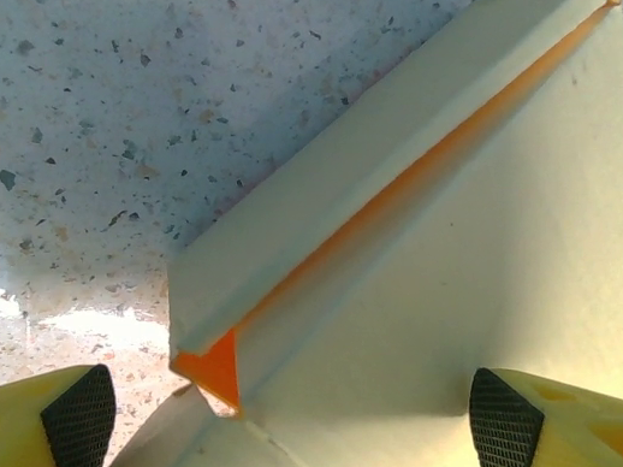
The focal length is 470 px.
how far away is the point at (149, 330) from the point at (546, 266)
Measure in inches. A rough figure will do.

4 inches

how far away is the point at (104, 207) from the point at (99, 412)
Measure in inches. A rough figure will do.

2 inches

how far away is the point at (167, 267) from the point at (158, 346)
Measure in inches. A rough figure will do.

1 inch

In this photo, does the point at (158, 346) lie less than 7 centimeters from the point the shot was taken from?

no

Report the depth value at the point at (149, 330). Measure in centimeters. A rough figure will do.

12 centimeters

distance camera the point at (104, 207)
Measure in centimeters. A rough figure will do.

11 centimeters

